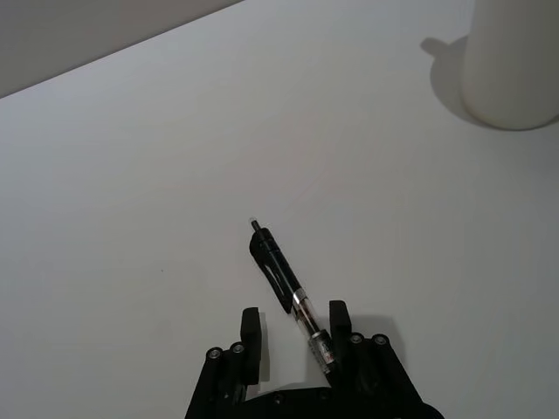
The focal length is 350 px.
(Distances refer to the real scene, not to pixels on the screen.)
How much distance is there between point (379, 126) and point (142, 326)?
0.187 meters

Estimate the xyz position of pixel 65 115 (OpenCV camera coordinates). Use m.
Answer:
(-0.174, -0.072, 0.275)

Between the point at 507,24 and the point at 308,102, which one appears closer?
the point at 507,24

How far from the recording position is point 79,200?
0.233m

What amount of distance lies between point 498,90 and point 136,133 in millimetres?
236

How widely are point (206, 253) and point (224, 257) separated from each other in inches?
0.44

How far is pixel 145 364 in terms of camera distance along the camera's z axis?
181 millimetres

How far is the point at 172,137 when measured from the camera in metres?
0.246

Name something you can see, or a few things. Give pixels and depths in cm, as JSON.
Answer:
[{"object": "pen", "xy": [278, 276], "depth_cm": 18.5}]

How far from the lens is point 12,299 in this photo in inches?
8.20

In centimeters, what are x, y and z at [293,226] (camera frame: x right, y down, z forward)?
(0.8, 1.3, 20.1)

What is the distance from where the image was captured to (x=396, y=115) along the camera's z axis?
8.82 inches

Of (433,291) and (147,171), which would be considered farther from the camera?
(147,171)

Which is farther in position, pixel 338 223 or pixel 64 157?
pixel 64 157

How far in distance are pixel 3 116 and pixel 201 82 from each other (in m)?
0.173

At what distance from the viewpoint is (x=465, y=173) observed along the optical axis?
0.198m

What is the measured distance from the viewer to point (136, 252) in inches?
8.24

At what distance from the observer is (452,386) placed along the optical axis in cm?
15.4
